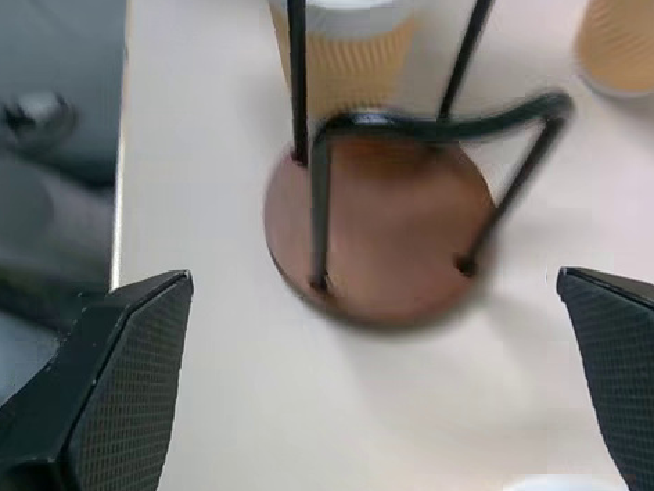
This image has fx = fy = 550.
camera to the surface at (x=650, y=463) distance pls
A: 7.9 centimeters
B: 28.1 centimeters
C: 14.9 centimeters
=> A: 7.9 centimeters
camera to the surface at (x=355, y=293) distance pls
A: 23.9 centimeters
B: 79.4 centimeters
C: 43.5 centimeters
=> A: 23.9 centimeters
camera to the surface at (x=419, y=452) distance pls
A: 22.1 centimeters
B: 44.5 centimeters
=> A: 22.1 centimeters
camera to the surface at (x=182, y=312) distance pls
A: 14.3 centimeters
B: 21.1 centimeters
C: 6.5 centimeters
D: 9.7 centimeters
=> D: 9.7 centimeters
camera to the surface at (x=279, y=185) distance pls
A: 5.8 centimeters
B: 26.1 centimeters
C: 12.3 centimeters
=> B: 26.1 centimeters
